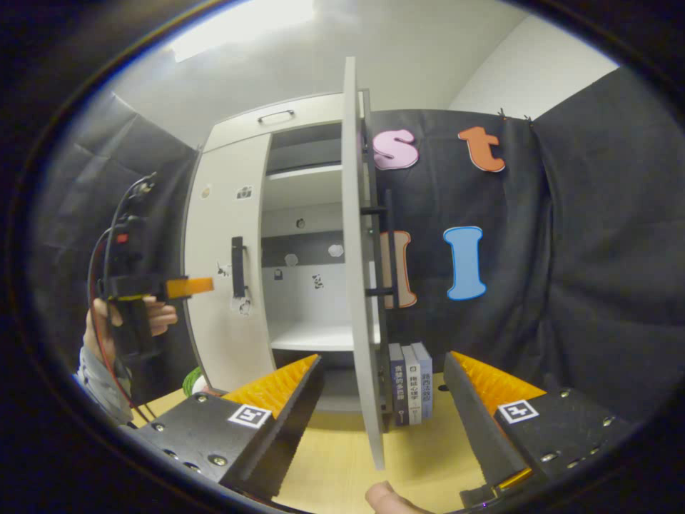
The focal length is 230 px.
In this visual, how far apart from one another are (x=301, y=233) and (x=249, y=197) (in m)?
0.34

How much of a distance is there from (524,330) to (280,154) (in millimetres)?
1205

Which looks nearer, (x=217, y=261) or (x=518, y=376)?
(x=217, y=261)

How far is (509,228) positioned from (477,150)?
393 millimetres

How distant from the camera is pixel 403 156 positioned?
2.540ft

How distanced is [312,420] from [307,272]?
57.9 centimetres

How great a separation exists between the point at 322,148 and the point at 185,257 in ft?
1.74

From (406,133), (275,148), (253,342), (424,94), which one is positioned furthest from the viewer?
(424,94)

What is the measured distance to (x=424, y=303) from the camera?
2.551 ft

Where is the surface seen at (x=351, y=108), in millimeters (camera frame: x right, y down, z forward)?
(1, -210, 231)

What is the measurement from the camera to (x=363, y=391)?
0.20 meters

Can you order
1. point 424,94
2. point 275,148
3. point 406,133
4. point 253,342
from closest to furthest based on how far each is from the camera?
point 253,342 < point 275,148 < point 406,133 < point 424,94

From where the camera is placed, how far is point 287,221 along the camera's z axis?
2.682 feet

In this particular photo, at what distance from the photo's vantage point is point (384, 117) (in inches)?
31.07

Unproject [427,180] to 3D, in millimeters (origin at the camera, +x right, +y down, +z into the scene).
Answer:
(306, -324, 762)

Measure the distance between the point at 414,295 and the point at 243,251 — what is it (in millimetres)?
590

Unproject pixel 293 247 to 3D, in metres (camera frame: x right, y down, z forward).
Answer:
(-0.177, -0.039, 0.810)

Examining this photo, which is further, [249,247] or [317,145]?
[317,145]

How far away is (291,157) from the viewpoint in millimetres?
652

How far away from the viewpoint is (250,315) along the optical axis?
1.521 feet

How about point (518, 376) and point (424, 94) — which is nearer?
point (518, 376)

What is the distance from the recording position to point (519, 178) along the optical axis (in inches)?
27.09

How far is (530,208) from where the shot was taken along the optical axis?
2.180ft
